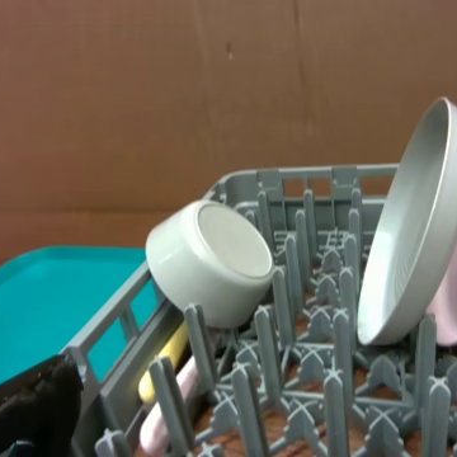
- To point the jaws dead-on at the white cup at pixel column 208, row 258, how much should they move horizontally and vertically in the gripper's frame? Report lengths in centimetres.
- left 5.0cm; down 8.3cm
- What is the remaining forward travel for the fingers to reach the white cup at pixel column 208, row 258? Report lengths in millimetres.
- 206mm
